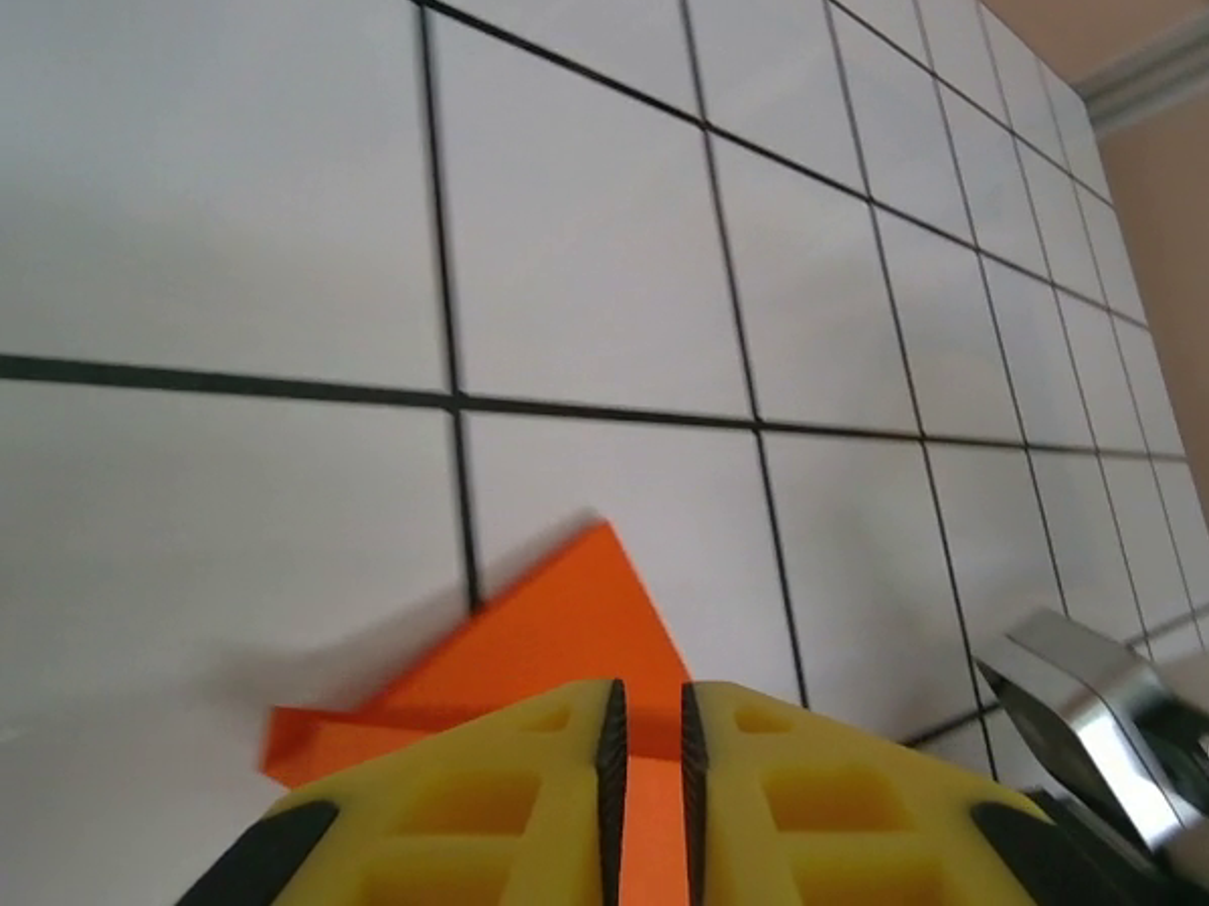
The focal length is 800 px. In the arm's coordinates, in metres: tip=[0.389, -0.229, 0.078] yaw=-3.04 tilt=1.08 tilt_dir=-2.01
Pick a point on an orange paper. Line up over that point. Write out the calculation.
Orange paper: pixel (550, 633)
Where the gripper would land: (386, 729)
Gap right in the image: about 0.034 m
Gap up in the image: about 0.020 m
Image right, in the arm's axes = (cos(yaw), sin(yaw)) = (cos(-3.04), sin(-3.04)) = (-0.995, -0.101)
Image up, in the arm's axes = (-sin(yaw), cos(yaw)) = (0.101, -0.995)
Move = gap right * image right + gap up * image up = 0.034 * (-0.995, -0.101) + 0.020 * (0.101, -0.995) = (-0.032, -0.023) m
New position = tip + move = (0.389, -0.229) + (-0.032, -0.023) = (0.357, -0.252) m
Distance to move = sqrt((-0.032)^2 + (-0.023)^2) = 0.039 m
Already lined up (within 0.02 m)? 0.039 >= 0.02, so no
